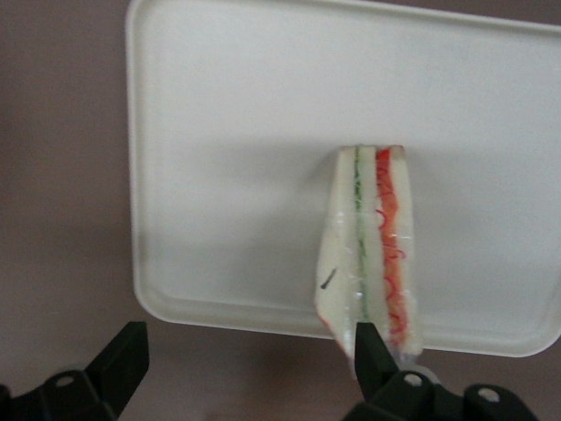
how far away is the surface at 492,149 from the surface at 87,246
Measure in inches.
13.3 in.
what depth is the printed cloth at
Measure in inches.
No printed cloth in view, so I can't say.
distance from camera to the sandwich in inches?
8.9 in.
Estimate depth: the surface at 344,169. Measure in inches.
9.9 in.
